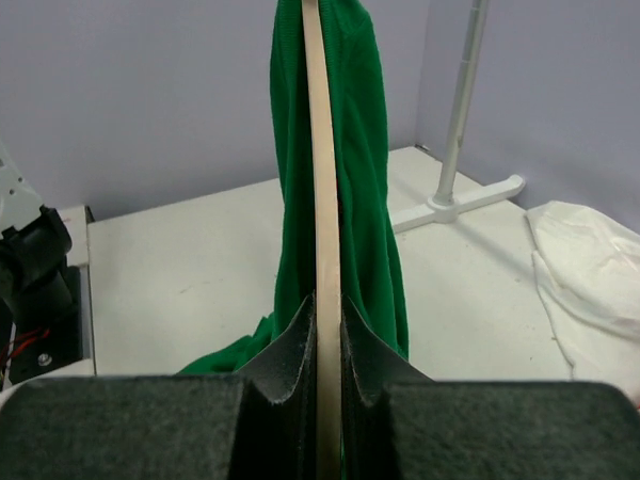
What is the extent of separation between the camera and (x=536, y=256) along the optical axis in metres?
0.61

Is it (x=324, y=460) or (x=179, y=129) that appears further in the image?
(x=179, y=129)

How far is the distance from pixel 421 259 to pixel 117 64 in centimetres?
57.8

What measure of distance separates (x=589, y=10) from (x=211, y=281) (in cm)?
67.5

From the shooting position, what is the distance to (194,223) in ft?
2.41

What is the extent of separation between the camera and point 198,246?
673mm

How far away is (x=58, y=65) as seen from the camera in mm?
655

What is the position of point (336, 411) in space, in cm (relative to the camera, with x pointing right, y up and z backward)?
(0.4, -4.2, -10.2)

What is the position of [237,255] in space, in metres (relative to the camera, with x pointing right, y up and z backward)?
(-0.127, -0.024, -0.653)

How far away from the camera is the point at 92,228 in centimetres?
72.9

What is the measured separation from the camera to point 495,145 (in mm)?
816

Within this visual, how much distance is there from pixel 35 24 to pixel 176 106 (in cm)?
22.1

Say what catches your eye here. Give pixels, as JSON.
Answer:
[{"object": "shirt", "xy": [357, 163]}, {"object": "hanger", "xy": [322, 174]}]

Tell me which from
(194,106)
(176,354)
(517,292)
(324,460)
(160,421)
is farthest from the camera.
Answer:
(194,106)

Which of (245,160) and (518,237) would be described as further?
(245,160)

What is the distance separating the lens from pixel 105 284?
60.5 cm

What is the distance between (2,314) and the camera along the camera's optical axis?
1.807 feet

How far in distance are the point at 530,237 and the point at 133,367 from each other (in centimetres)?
60.0
